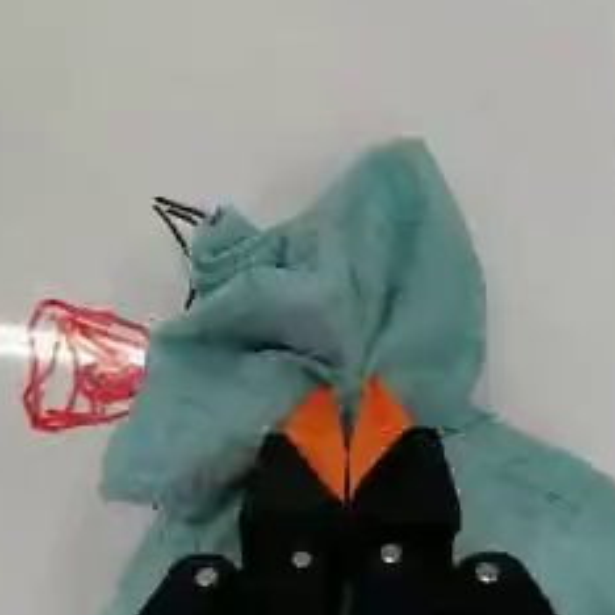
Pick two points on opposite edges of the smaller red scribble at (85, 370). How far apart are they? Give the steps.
Real size: about 4.2 cm
Edges: (81, 425), (91, 310)
Apparent size = sqrt((91 - 81)^2 + (425 - 310)^2) = 115 px
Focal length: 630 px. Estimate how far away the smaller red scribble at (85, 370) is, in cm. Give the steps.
Depth = focal length * real size / apparent size = 630 * 4.2 / 115 = 23.0 cm
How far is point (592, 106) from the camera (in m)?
0.27
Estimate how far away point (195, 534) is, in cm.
18.4
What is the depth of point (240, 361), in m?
0.20
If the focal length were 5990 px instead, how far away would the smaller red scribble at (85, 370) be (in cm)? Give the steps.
Depth = focal length * real size / apparent size = 5990 * 4.2 / 115 = 218.8 cm
